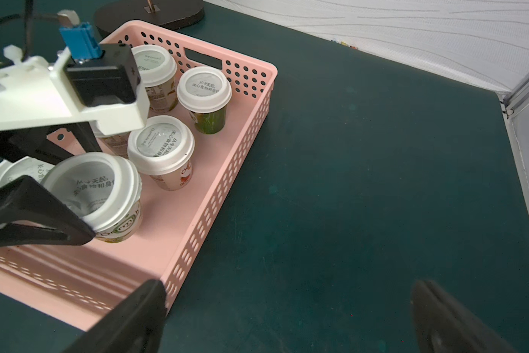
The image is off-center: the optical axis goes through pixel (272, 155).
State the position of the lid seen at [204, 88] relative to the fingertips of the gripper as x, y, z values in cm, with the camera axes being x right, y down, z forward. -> (-11.2, -13.3, 26.4)
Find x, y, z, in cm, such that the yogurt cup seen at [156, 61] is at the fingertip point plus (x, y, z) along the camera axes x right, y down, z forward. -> (-18.7, -17.1, 27.6)
